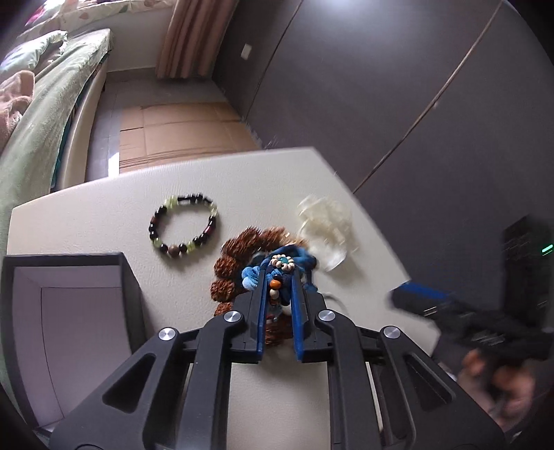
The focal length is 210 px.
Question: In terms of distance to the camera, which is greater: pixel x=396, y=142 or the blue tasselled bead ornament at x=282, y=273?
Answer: Pixel x=396, y=142.

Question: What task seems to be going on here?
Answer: Picking up or sorting beaded jewellery

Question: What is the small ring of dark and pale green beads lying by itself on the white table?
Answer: A beaded bracelet

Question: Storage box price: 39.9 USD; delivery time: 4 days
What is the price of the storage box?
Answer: The storage box costs 39.9 USD.

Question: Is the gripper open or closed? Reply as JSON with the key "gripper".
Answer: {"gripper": "closed"}

